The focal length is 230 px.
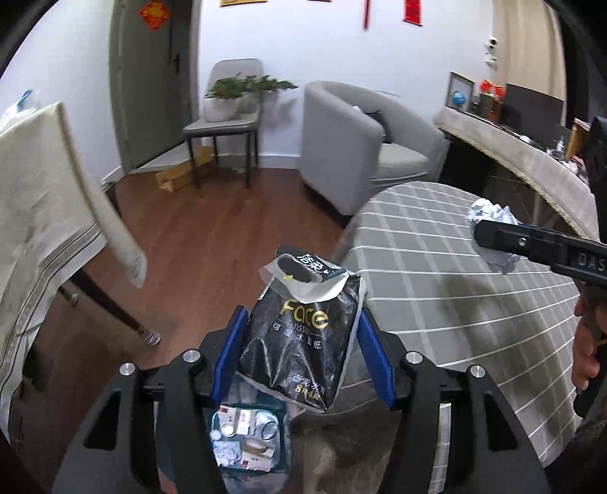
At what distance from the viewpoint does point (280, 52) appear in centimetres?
108.4

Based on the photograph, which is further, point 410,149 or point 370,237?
point 410,149

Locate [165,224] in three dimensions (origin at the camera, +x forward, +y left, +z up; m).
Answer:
(1.090, 0.729, 0.145)

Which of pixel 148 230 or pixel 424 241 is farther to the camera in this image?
pixel 148 230

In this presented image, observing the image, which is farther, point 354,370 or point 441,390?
point 354,370

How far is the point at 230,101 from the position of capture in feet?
3.400

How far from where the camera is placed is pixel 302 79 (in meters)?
1.220

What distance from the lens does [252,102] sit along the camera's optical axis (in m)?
1.205

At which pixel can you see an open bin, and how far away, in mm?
[247,437], 444 mm

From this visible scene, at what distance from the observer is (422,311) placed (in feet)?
0.576

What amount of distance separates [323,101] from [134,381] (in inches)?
43.09

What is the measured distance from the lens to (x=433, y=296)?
188 millimetres

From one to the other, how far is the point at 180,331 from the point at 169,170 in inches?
48.00

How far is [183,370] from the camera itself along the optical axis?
0.065 m

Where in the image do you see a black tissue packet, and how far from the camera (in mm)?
(300, 338), 99 mm

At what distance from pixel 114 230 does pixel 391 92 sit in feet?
5.574

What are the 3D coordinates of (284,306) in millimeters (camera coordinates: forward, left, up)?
(108, 8, -26)

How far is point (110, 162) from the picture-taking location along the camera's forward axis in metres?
1.419

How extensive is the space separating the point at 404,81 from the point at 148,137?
2297mm
